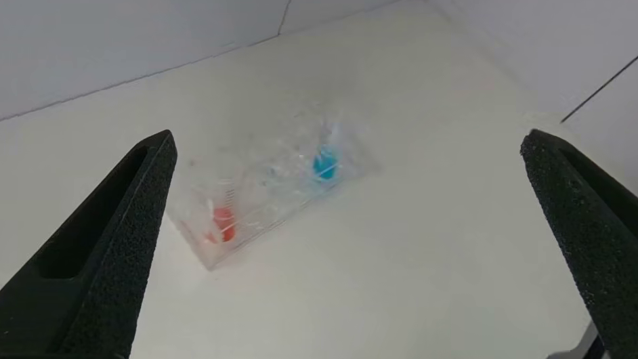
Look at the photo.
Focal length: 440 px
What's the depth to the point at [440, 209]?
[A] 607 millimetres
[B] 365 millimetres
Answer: [A]
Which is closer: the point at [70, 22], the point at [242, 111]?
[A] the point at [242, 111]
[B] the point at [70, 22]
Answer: [B]
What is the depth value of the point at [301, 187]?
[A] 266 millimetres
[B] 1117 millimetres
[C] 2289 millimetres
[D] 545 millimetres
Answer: [D]
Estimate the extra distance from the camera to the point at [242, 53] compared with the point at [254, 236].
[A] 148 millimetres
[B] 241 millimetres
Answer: [A]
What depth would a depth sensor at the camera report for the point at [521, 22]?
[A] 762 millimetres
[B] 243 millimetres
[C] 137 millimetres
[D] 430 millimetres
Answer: [A]
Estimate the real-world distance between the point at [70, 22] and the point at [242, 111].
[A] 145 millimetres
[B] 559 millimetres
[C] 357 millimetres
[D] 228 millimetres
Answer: [D]
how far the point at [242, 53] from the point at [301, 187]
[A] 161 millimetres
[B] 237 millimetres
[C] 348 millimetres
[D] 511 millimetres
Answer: [B]
